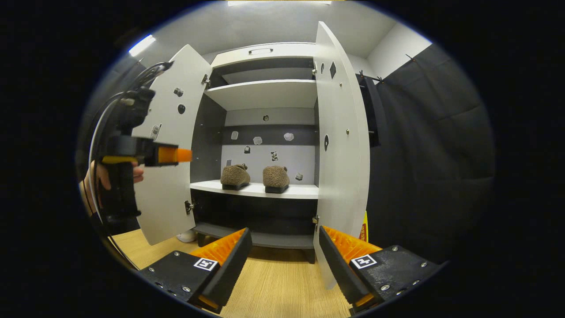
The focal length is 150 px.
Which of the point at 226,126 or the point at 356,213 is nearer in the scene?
the point at 356,213

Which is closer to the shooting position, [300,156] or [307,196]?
[307,196]

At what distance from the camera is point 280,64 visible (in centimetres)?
52.2

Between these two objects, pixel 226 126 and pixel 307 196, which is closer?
pixel 307 196

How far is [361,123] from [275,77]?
688 mm

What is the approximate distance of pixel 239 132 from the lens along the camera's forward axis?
749mm

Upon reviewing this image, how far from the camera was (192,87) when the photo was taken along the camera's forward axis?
39.4cm

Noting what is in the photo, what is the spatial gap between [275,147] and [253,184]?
0.25m

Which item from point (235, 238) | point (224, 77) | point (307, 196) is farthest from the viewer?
point (224, 77)

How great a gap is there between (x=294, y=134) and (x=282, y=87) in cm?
29.5

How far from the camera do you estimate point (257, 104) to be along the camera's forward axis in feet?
2.27

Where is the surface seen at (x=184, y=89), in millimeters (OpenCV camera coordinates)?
(-365, -304, 358)

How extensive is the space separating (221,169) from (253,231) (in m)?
0.42

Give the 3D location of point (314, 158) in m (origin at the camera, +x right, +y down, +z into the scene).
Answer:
(0.164, -0.024, 0.723)

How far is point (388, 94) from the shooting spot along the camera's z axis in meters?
0.82

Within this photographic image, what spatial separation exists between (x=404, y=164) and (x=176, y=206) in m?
1.31

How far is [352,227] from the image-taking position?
15.0cm

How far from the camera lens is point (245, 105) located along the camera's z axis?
2.259 ft

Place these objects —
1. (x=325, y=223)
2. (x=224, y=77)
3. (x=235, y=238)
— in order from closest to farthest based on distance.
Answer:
(x=235, y=238), (x=325, y=223), (x=224, y=77)

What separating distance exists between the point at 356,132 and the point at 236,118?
738mm

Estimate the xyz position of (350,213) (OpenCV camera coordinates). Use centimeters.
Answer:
(9.2, 7.8, 16.6)

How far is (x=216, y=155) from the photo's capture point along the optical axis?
2.262ft

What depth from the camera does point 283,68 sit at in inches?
21.92
